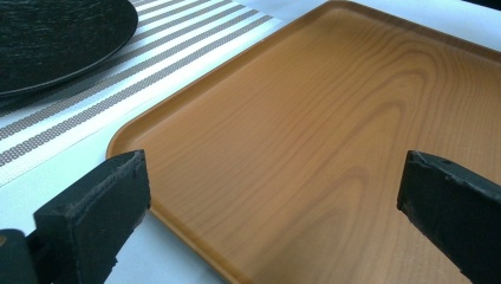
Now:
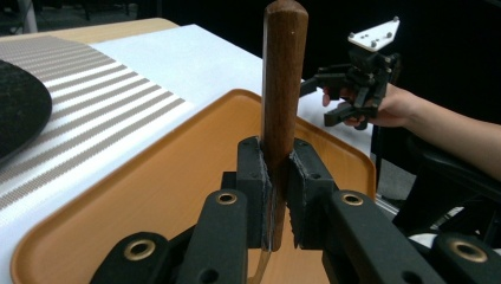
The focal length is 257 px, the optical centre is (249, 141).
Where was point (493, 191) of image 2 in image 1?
out of view
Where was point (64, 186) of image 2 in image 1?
[154, 94]
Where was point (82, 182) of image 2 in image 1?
[170, 92]
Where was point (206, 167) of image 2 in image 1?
[304, 79]
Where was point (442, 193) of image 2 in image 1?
out of view
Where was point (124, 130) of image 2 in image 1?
[210, 46]
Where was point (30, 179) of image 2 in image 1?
[123, 87]
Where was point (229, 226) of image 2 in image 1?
on the gripper
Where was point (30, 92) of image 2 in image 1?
[119, 10]
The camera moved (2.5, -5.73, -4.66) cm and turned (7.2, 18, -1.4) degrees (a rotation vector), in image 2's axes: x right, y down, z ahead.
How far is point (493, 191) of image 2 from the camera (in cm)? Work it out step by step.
In image 1: out of view, so can't triangulate
Depth ≈ 38.5 cm
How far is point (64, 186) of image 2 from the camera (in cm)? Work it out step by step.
In image 1: (154, 94)
Lens distortion: small
Without the rotation = (154, 94) rotated by (-7.2, -18, 1.4) degrees = (50, 117)
Disparity in y = 117 - 186 = -69 px
Pixels from centre = 117 - 141 = -24 px
Depth = (focal length · move down - pixels from centre · move ahead) / disparity = (257 · (-5.73) - (-24) · (-4.66)) / (-69) = (-1472.61 - 111.84) / (-69) = -1584.45 / (-69) = 23.0 cm
